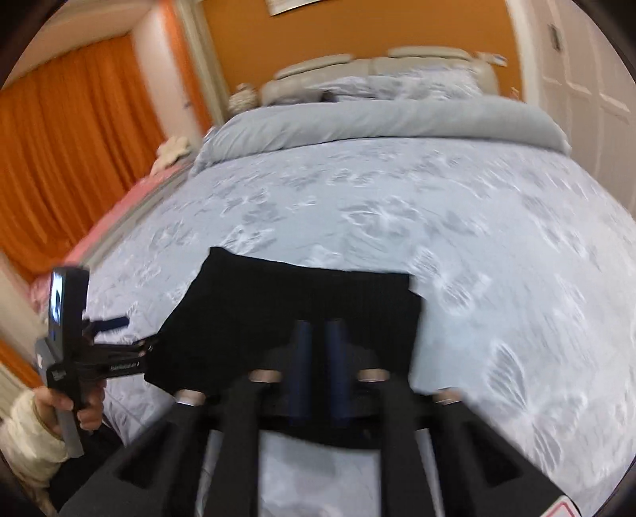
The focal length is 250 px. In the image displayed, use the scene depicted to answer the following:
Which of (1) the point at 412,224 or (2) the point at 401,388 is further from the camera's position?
(1) the point at 412,224

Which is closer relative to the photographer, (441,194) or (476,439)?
(476,439)

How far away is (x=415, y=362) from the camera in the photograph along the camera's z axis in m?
0.22

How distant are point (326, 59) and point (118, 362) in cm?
209.3

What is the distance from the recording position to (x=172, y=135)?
195.3cm

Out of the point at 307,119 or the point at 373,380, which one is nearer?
the point at 373,380

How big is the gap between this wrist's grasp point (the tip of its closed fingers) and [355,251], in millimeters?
251

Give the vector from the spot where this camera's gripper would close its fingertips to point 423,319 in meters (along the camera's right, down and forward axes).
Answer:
(0.116, 0.022, 0.125)

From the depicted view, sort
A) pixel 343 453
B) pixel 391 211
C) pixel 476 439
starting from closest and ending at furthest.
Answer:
pixel 476 439 < pixel 343 453 < pixel 391 211

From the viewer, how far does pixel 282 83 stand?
1.54 m

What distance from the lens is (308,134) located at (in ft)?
3.05

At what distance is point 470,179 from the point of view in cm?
45.6

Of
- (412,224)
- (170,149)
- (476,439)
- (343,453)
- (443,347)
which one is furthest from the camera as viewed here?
(170,149)

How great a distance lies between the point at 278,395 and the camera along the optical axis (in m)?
0.07

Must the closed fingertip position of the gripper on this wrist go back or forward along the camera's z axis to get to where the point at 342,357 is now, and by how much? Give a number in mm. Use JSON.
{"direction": "back", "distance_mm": 38}

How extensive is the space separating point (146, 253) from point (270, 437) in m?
0.63

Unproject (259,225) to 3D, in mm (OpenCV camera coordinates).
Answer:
(-126, -88, 505)

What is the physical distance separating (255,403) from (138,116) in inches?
114.12

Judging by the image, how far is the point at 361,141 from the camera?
81.5cm

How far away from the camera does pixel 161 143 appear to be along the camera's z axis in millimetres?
1986

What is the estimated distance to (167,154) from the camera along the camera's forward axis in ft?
6.32

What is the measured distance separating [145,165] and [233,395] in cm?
278.5

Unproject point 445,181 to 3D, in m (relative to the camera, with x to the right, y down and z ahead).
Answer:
(0.277, -0.188, 0.467)

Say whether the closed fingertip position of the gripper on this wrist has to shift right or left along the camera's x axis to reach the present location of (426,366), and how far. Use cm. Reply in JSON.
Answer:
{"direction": "right", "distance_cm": 10.5}

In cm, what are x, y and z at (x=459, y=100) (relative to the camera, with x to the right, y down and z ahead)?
(53.7, -64.3, 66.8)

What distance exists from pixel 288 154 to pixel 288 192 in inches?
15.43

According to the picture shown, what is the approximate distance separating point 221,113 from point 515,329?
250.6 centimetres
